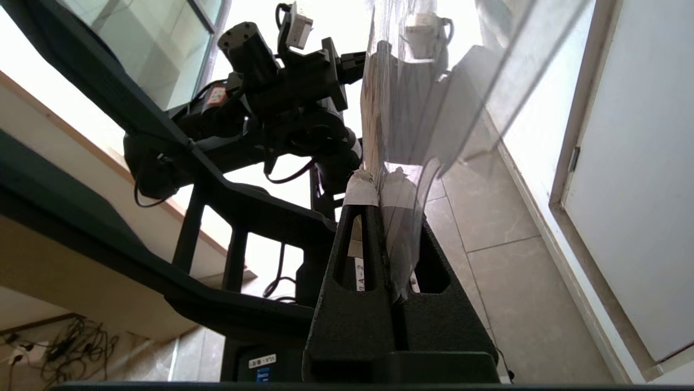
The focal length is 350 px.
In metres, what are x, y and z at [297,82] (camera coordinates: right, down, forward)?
(-0.068, -0.147, 0.457)

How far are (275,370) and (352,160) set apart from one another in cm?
32.0

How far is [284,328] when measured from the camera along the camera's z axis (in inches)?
8.17

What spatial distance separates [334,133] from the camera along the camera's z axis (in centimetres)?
50.9

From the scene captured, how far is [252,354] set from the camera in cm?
49.2

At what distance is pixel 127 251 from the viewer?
147 millimetres

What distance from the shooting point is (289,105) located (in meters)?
0.48

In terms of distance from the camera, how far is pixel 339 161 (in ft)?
1.81

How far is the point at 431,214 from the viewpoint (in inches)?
64.35

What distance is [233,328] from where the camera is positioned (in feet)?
0.65

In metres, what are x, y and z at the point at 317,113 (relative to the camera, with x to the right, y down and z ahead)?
(-0.044, -0.113, 0.482)

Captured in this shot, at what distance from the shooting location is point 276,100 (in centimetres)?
47.1

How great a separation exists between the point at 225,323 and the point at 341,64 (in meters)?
0.37

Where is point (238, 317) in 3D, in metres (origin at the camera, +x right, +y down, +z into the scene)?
(-0.061, 0.066, 0.191)
